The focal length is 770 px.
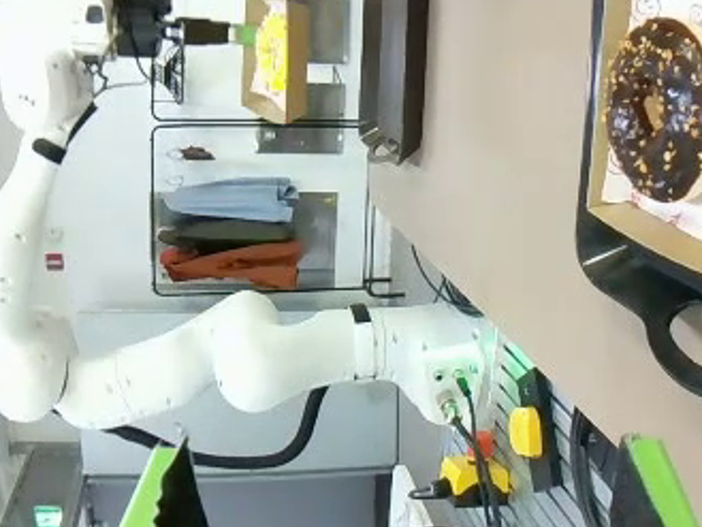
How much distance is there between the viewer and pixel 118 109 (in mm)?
4560

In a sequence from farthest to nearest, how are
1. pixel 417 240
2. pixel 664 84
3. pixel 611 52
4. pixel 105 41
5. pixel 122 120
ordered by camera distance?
pixel 122 120, pixel 417 240, pixel 105 41, pixel 611 52, pixel 664 84

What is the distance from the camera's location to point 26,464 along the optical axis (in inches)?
189.93

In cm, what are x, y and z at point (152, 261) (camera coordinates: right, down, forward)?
(-123.8, -1.0, 472.9)

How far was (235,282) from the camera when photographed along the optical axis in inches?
188.62

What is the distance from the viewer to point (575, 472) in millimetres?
827

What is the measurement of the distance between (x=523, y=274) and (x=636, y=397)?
0.199 m

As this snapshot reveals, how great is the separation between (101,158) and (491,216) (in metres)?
4.266

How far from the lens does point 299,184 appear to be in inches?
188.39

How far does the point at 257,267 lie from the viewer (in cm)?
478.8

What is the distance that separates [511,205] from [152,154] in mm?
4251

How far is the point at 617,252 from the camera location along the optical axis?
1.458 feet

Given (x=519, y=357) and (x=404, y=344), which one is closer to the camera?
(x=519, y=357)

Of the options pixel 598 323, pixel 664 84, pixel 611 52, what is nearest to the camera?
pixel 664 84

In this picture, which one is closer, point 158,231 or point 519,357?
point 519,357

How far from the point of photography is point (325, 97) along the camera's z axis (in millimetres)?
4734

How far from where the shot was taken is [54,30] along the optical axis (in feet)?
2.856

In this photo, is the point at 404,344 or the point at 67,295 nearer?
the point at 404,344

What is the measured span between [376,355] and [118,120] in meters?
3.890

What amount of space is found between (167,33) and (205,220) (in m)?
3.882

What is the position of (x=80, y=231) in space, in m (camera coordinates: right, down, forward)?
(-1.692, -0.193, 4.636)

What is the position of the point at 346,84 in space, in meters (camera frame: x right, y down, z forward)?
(-0.031, -1.114, 4.739)

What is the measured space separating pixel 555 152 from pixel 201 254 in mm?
4329
